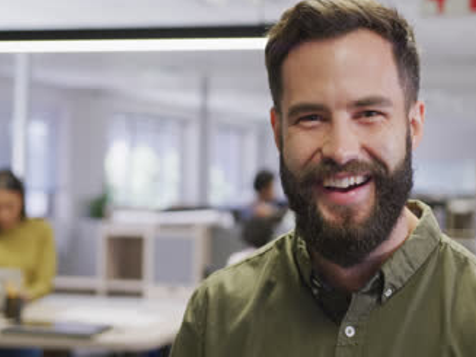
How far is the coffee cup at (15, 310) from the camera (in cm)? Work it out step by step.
Opposite edges: (16, 295), (16, 322)
Physical span ≈ 12.3 cm
Apparent span = 322 − 295 = 27 px
Focal length ≈ 780 px
Distance from the camera = focal length × physical span / apparent span = 780 × 12.3 / 27 = 355.3 cm
